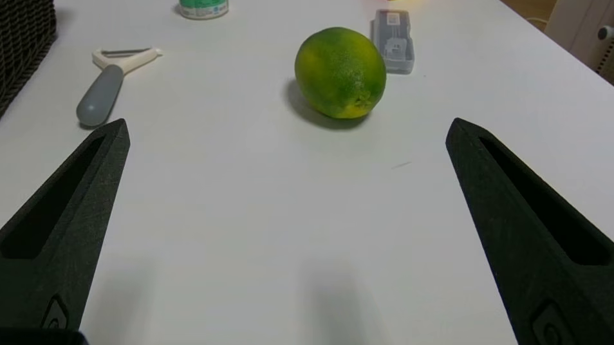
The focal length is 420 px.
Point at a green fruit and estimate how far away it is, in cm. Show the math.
Pixel: (340, 62)
Endpoints: (340, 27), (340, 118)
Size in pixels = 118 − 27 = 91 px
Real size ≈ 6.7 cm
Depth = focal length × real size / size in pixels = 420 × 6.7 / 91 = 30.9 cm
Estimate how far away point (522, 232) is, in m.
0.088
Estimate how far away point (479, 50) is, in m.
0.430
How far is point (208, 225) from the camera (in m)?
0.255
